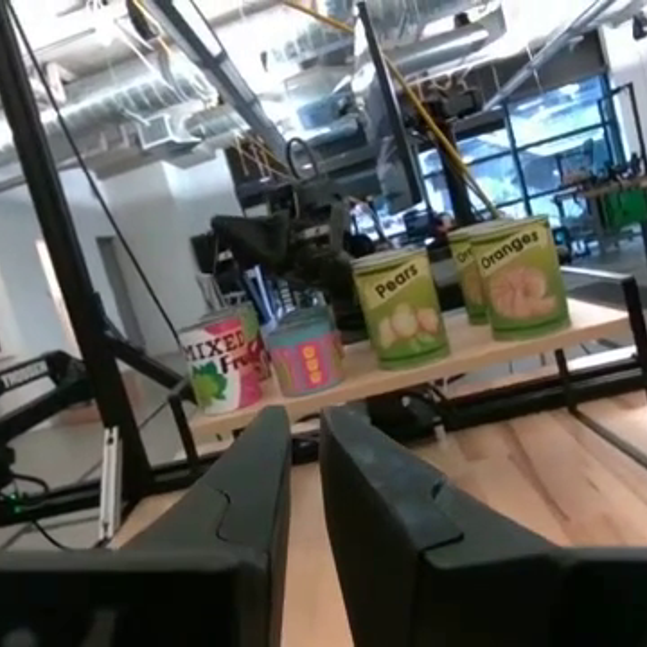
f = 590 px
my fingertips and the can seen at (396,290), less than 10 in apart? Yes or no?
no

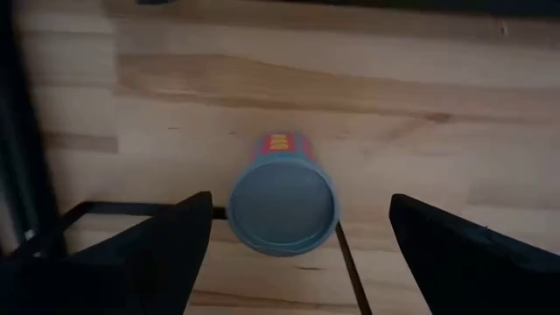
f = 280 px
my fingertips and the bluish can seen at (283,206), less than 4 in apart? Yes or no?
yes

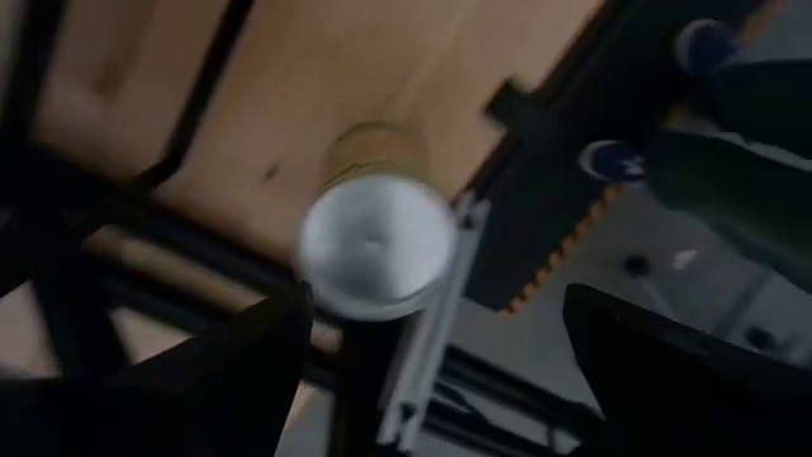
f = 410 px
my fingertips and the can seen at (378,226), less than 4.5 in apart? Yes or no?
yes

